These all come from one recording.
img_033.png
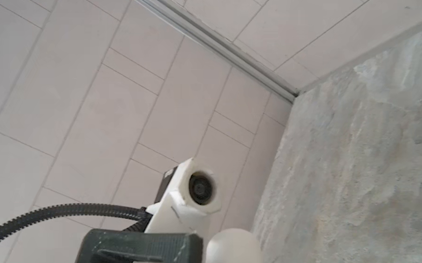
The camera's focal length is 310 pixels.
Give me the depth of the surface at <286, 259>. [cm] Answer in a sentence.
The distance from the camera to the surface at <286, 259> comes out to 51.8 centimeters.

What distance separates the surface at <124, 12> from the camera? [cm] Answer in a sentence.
From where the picture was taken, the surface at <124, 12> is about 76.6 centimeters away.

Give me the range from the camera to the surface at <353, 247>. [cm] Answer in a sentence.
The z-distance from the camera to the surface at <353, 247> is 40.2 centimeters.

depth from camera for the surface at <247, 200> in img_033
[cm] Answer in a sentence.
The z-distance from the camera to the surface at <247, 200> in img_033 is 77.7 centimeters.

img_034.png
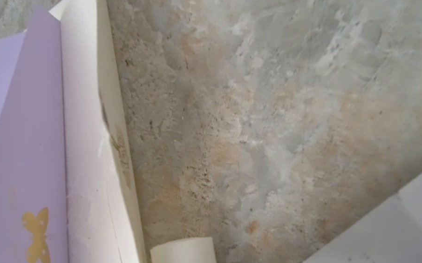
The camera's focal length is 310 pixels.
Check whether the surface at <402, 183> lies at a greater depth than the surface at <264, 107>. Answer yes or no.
No

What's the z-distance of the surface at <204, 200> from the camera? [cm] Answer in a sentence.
Seen from the camera, the surface at <204, 200> lies at a depth of 12.8 centimeters.

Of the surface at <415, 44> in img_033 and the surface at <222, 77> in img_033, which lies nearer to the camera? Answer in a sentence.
Measured from the camera, the closer of the surface at <415, 44> in img_033 and the surface at <222, 77> in img_033 is the surface at <415, 44> in img_033.

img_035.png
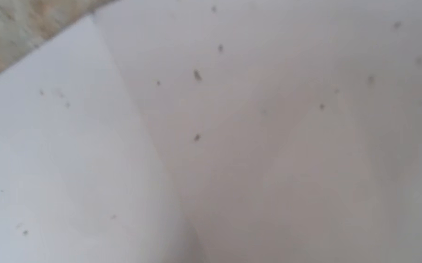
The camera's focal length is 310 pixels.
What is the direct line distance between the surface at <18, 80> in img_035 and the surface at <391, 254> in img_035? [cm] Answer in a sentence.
The real-world distance between the surface at <18, 80> in img_035 and the surface at <391, 254> in img_035 is approximately 11.0 centimeters.

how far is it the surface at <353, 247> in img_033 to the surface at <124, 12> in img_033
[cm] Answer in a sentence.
Going straight from the surface at <353, 247> in img_033 to the surface at <124, 12> in img_033 covers 65.7 centimeters.

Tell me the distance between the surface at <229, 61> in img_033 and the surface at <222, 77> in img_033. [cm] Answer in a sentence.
The distance of the surface at <229, 61> in img_033 from the surface at <222, 77> in img_033 is about 4.3 centimeters.

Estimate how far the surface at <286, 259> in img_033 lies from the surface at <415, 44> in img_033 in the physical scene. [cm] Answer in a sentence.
The surface at <415, 44> in img_033 and the surface at <286, 259> in img_033 sit about 38.5 centimeters from each other.

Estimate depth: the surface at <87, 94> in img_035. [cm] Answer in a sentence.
In camera coordinates, the surface at <87, 94> in img_035 has a depth of 8.5 centimeters.

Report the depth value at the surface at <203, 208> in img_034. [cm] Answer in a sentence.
The surface at <203, 208> in img_034 appears at a camera distance of 12.7 centimeters.

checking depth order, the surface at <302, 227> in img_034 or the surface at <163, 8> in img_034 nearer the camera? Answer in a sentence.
When the surface at <302, 227> in img_034 and the surface at <163, 8> in img_034 are compared by distance to the camera, the closer is the surface at <302, 227> in img_034.

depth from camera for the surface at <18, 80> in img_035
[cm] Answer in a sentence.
The distance from the camera to the surface at <18, 80> in img_035 is 8.6 centimeters.

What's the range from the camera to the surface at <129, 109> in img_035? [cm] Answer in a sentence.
The distance between the lens and the surface at <129, 109> in img_035 is 8.4 centimeters.

